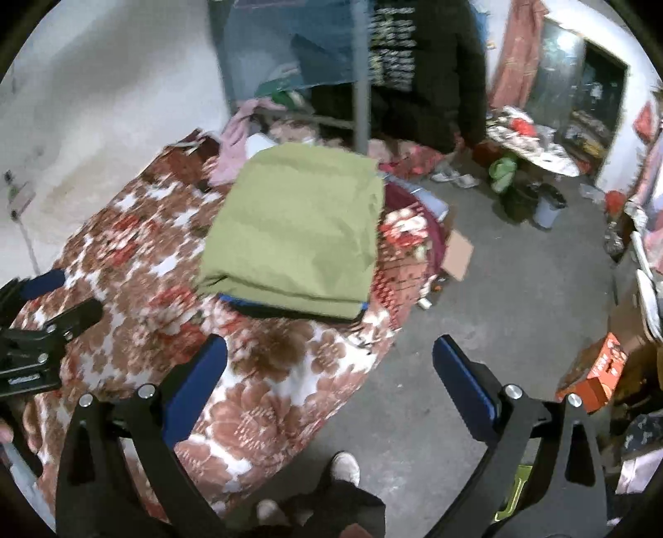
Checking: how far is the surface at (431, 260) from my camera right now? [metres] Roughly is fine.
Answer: 0.66 metres.
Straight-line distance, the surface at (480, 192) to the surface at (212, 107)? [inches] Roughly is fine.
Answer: 79 inches.
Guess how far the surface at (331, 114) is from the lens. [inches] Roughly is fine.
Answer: 31 inches.
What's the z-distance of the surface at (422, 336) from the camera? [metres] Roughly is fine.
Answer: 1.08 metres.
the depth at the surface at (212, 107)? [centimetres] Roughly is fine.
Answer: 105 centimetres.
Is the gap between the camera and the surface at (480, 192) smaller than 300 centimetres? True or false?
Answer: True.
